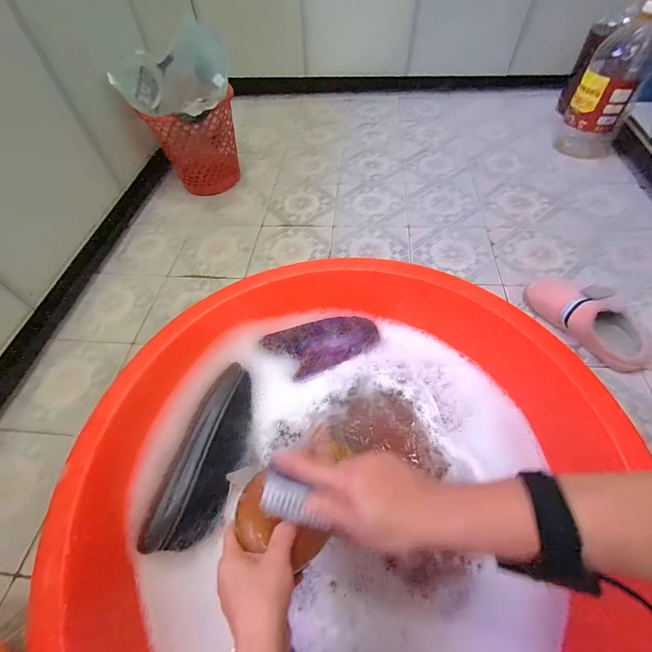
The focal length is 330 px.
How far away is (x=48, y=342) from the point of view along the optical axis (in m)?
0.734

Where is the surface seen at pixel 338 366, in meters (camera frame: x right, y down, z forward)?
(0.022, 0.071, 0.579)

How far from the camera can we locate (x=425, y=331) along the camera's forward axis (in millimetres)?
615

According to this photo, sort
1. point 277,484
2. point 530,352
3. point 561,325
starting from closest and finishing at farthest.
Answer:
point 277,484 → point 530,352 → point 561,325

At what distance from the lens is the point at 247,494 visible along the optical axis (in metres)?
0.350

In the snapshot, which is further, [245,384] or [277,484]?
[245,384]

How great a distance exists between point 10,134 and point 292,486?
0.878m

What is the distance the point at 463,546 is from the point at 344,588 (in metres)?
0.246

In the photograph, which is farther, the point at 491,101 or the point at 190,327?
the point at 491,101

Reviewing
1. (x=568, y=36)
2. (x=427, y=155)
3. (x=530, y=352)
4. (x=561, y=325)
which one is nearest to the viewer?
(x=530, y=352)

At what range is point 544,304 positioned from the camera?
67.9 cm

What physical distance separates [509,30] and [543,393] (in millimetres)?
1584

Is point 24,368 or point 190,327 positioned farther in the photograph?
point 24,368

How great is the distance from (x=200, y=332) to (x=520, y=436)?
0.528 meters

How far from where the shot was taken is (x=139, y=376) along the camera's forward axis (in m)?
0.475

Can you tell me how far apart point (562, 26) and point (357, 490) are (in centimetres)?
181.0

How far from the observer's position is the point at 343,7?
119.6cm

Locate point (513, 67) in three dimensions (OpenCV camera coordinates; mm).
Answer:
(783, -1076, 1381)

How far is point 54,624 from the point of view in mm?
324

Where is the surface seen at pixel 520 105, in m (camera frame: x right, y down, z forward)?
(0.763, -0.862, 1.297)

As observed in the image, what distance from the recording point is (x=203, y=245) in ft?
3.028

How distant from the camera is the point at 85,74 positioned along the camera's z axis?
800mm

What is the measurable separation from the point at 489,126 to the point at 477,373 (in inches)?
43.72
